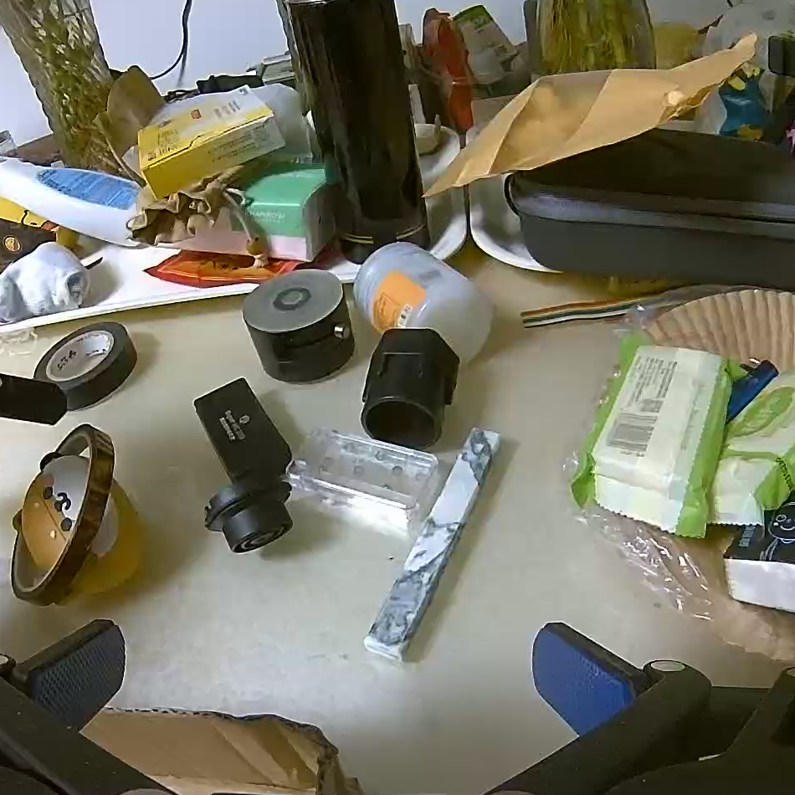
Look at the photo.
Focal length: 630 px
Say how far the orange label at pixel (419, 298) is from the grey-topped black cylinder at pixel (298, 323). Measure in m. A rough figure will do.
0.07

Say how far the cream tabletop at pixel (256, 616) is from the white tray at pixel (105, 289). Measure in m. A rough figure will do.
0.34

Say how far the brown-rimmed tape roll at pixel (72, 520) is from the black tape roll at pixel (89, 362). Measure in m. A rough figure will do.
0.18

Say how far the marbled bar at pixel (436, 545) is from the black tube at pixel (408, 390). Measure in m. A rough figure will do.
0.07

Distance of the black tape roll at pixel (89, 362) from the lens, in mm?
401

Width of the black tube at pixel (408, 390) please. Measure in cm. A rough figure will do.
4

